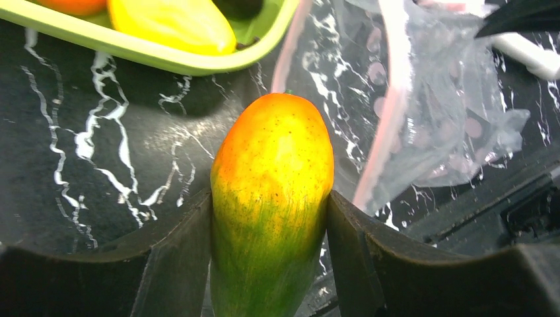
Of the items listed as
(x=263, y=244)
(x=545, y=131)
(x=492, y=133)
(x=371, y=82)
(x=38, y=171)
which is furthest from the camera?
(x=545, y=131)

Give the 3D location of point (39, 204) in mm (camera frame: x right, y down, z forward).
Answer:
(-171, 31, 204)

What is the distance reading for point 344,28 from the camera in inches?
12.37

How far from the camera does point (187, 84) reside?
249 mm

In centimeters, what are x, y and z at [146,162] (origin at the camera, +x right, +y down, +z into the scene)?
(-10.5, 0.1, 23.2)

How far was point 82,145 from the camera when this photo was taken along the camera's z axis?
8.55 inches

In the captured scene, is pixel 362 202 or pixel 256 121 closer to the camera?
pixel 256 121

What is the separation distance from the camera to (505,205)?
387 millimetres

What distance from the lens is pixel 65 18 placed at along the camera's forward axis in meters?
0.150

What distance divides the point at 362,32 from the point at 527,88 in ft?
0.988

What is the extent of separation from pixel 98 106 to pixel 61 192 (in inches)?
2.77

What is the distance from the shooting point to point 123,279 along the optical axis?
5.4 cm

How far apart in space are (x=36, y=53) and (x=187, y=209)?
8.00 inches

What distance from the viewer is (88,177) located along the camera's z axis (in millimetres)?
217

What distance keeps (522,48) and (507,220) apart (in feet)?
0.778

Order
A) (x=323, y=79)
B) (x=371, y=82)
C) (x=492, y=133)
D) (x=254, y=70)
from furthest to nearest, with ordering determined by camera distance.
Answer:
(x=492, y=133), (x=371, y=82), (x=323, y=79), (x=254, y=70)

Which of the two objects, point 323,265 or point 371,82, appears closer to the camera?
point 323,265

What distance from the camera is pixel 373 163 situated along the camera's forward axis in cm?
31.1

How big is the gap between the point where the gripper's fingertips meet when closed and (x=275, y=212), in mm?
39

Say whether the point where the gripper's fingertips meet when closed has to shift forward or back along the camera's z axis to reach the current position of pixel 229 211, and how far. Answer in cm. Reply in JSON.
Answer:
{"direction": "back", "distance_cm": 3.5}

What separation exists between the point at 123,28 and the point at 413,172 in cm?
31.2

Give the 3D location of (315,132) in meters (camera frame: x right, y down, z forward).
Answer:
(0.018, -0.013, 0.129)

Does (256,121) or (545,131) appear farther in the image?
(545,131)

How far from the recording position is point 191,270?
3.84 inches

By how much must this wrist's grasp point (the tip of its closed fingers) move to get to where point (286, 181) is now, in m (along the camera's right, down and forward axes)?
(0.007, -0.010, -0.038)

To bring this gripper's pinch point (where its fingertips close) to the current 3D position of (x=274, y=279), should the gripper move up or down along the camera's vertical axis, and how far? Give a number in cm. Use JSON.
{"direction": "down", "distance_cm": 3.0}

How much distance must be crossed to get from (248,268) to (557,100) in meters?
0.586
